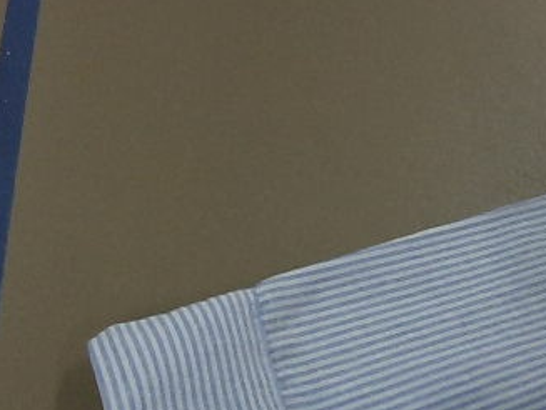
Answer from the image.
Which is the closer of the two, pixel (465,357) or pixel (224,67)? Pixel (465,357).
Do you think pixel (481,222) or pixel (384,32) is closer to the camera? Pixel (481,222).
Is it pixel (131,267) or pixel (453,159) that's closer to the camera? Pixel (131,267).
